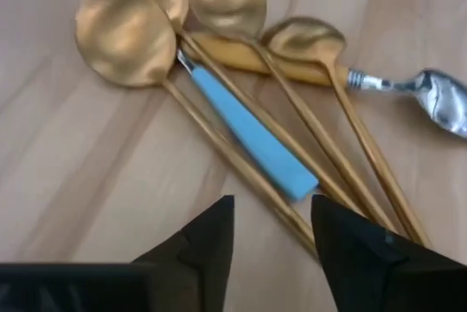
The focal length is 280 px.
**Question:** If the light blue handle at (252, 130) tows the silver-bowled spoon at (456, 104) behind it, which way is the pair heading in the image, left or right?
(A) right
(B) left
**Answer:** (B) left

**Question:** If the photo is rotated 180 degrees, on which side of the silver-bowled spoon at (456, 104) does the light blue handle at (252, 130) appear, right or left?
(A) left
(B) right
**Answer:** (B) right

